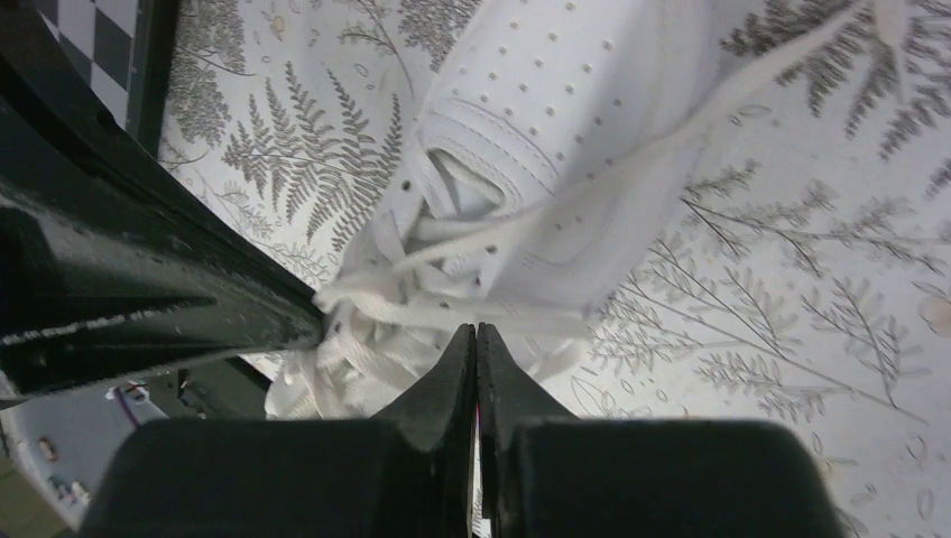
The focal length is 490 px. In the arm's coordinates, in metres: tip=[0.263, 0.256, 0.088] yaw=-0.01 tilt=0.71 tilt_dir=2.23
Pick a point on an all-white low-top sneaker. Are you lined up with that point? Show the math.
All-white low-top sneaker: pixel (572, 107)
Going straight down, the gripper lands at: (506, 310)
Gap right in the image ≈ 0.018 m
Gap up in the image ≈ 0.066 m
Image right, in the arm's axes = (cos(yaw), sin(yaw)) = (cos(-0.01), sin(-0.01)) = (1.000, -0.010)
Image up, in the arm's axes = (-sin(yaw), cos(yaw)) = (0.010, 1.000)
Move = gap right × image right + gap up × image up = 0.018 × (1.000, -0.010) + 0.066 × (0.010, 1.000) = (0.019, 0.066) m
New position = tip + move = (0.263, 0.256) + (0.019, 0.066) = (0.282, 0.322) m
Distance to move = √(0.019² + 0.066²) = 0.069 m
Lined up (within 0.02 m)? 0.069 ≥ 0.02, so no
